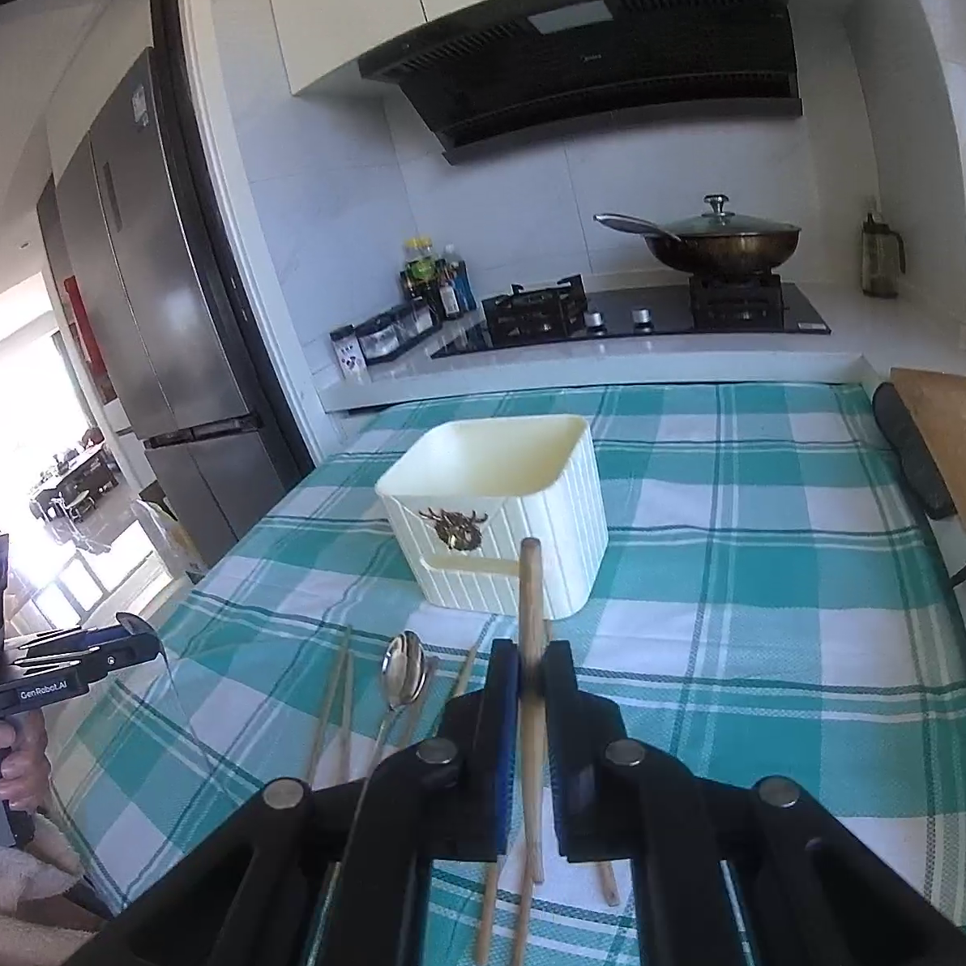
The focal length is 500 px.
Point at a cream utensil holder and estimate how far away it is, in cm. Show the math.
Position in the image: (533, 463)
Edges: (485, 419), (497, 612)
Apparent size = √((497 - 485)² + (612 - 419)²) = 193 px
Real size ≈ 18.0 cm
Depth = focal length · real size / apparent size = 500 · 18.0 / 193 = 46.6 cm
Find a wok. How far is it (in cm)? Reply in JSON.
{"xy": [731, 247], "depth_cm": 71.7}
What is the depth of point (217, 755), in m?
0.345
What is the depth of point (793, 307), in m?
0.793
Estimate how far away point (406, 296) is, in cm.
121.9
